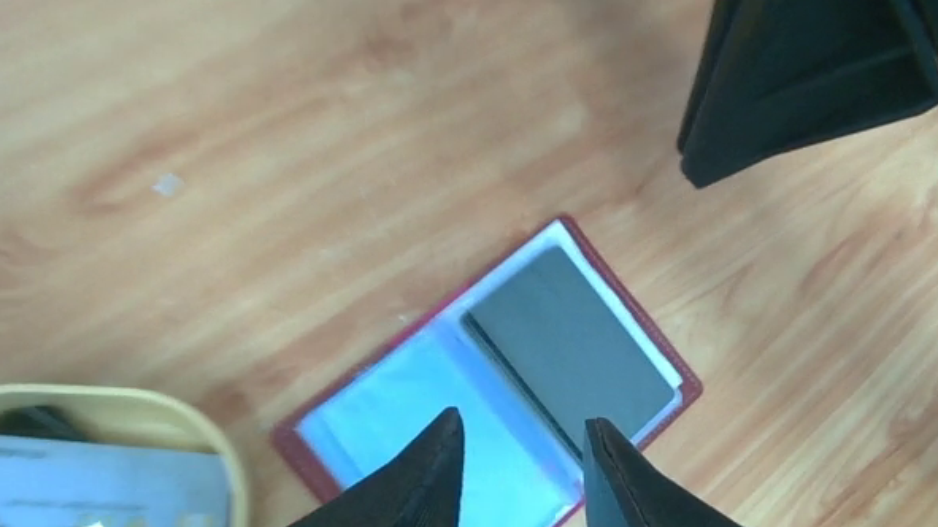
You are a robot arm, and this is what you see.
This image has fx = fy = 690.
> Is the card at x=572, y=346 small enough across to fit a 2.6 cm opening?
No
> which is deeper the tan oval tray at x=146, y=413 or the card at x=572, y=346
The card
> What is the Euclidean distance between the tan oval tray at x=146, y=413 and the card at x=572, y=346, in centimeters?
Approximately 16.3 cm
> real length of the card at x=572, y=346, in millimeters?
Approximately 84 mm
